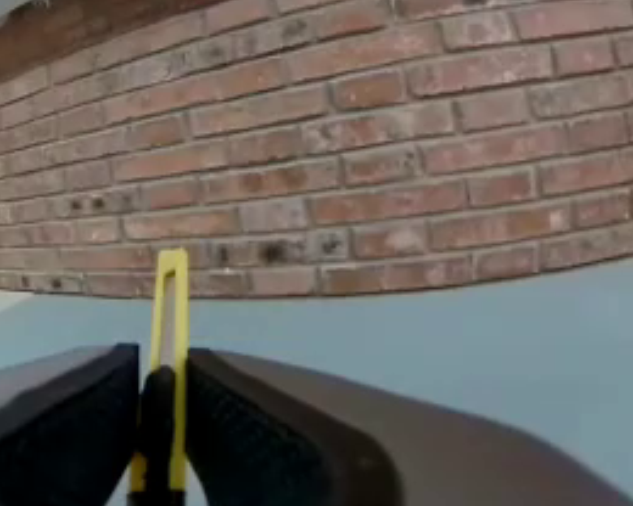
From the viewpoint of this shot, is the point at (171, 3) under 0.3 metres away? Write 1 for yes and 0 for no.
0
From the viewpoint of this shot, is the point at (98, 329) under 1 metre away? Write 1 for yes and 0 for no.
1
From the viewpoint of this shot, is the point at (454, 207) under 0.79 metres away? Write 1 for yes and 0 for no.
1
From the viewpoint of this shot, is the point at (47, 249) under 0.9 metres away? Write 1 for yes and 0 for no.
1
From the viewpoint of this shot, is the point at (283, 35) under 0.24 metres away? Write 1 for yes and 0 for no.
0
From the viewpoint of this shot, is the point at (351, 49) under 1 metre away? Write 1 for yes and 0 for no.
1
